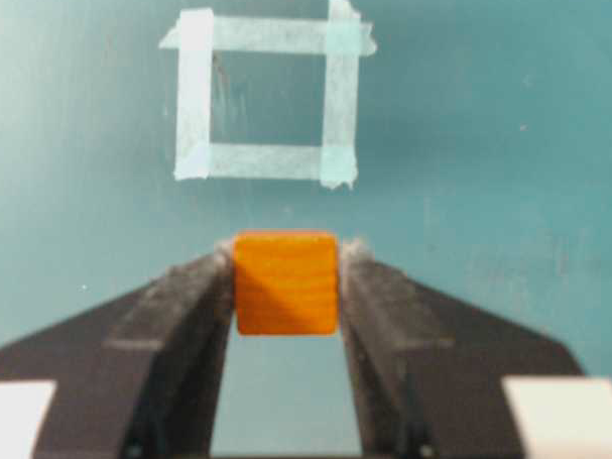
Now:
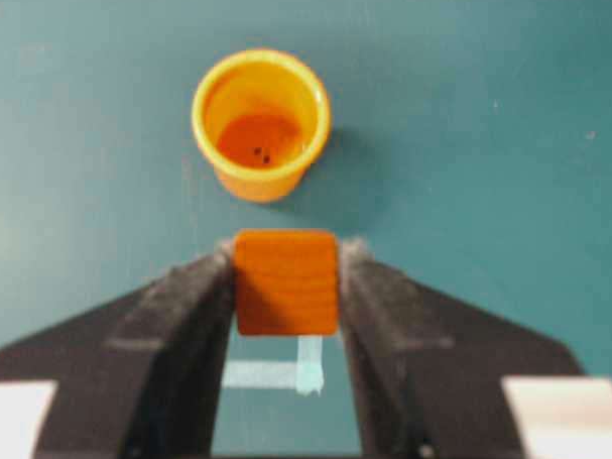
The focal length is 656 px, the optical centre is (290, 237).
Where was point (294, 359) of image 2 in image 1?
[318, 144]
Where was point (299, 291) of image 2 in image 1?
moved
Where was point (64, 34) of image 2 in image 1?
out of view
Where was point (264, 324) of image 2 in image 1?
moved
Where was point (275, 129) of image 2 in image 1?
out of view
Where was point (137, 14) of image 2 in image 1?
out of view
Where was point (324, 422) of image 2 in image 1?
[356, 225]
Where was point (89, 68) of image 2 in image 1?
out of view
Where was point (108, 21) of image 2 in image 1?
out of view
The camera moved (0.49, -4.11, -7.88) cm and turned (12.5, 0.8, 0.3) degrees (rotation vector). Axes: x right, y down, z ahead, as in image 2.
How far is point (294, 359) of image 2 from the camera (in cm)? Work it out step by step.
Same point in image 1: (318, 144)
Lens distortion: small
Corrected for the turn = (318, 144) rotated by (-12.5, -0.8, -0.3) degrees = (309, 288)
Disparity in y = 288 − 359 = -71 px
Pixels from centre = 288 − 237 = 51 px
Depth = (focal length × move down − pixels from centre × move ahead) ÷ disparity = (656 × (-4.11) − 51 × (-7.88)) ÷ (-71) = (-2696.16 − (-401.88)) ÷ (-71) = -2294.28 ÷ (-71) = 32.3 cm
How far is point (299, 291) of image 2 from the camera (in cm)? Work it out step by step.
Same point in image 1: it moved, so can't triangulate
Estimated depth ≈ 14.8 cm
